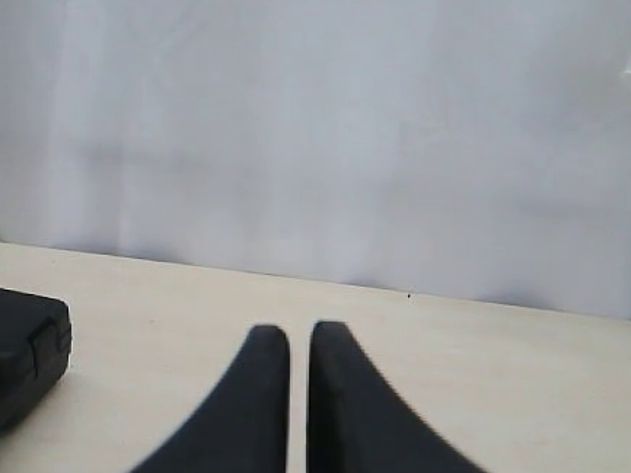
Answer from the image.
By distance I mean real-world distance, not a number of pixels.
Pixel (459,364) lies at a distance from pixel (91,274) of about 35.3 cm.
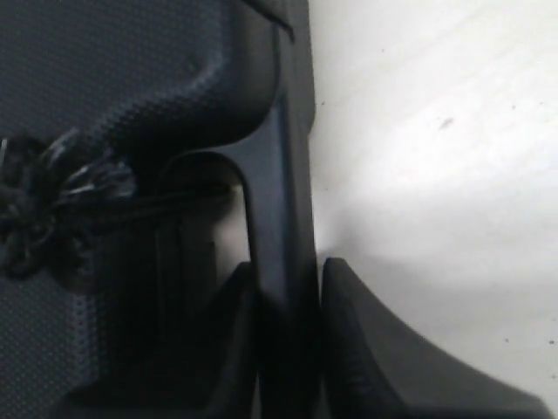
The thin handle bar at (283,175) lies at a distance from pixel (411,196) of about 4.6 cm.
